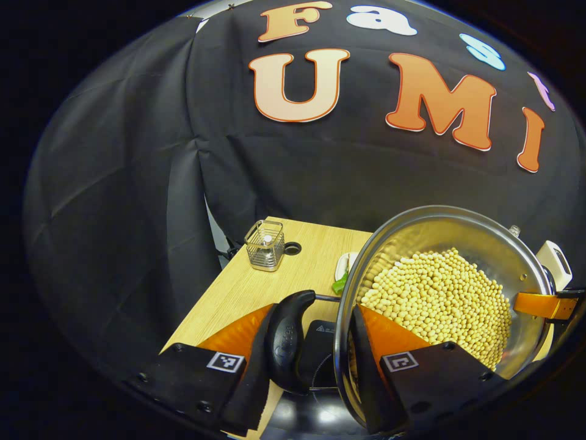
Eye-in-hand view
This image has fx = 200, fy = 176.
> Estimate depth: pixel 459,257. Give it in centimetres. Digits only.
19.8
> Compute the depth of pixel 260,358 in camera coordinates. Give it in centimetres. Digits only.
7.8
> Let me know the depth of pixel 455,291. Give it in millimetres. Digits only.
166
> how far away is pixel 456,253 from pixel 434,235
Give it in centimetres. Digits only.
5.8
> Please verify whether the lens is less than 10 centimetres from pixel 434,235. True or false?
false
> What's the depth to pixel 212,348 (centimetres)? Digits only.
7.9
